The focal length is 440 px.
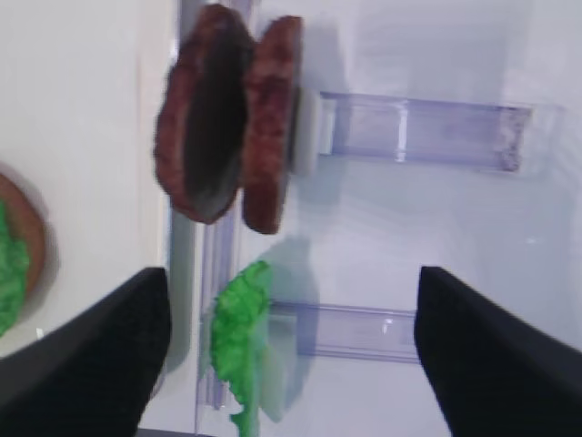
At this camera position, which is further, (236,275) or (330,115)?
(236,275)

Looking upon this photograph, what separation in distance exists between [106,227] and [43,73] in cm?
9.0

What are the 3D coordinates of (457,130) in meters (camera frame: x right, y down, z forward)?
(0.088, -0.040, 0.239)

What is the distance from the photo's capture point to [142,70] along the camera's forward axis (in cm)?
24.0

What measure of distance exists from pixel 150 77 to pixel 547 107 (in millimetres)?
211

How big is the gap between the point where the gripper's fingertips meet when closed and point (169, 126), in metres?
0.073

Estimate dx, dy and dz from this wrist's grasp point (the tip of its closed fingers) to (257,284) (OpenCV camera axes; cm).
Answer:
(-1.7, 1.4, 9.2)

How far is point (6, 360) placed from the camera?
7.4 centimetres

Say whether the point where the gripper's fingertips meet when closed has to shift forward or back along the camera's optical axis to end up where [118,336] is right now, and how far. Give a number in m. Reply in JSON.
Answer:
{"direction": "back", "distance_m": 0.032}

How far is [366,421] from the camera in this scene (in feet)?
0.958

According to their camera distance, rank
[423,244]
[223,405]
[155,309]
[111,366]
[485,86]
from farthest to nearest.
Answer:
[223,405] → [423,244] → [485,86] → [155,309] → [111,366]

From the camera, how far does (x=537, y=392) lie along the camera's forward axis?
0.066 m

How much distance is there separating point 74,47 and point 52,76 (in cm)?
2.0

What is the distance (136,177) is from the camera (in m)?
0.255

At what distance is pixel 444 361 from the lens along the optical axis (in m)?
0.103

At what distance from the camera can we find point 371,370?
28.2 centimetres

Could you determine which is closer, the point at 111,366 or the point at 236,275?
the point at 111,366

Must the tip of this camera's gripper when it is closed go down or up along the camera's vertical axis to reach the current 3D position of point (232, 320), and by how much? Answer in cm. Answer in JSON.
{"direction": "down", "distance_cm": 4.2}

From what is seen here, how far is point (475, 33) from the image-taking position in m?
0.226

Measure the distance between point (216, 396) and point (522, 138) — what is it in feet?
0.796

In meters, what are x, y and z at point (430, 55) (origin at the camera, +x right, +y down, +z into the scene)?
(0.070, -0.077, 0.229)

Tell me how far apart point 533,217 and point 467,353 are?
0.615 feet

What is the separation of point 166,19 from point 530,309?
10.34 inches

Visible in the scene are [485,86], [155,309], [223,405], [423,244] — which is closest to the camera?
[155,309]

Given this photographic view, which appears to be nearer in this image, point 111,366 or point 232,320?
point 111,366

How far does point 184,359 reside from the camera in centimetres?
28.7

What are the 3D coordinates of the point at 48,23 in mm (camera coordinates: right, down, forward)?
(-128, -95, 235)
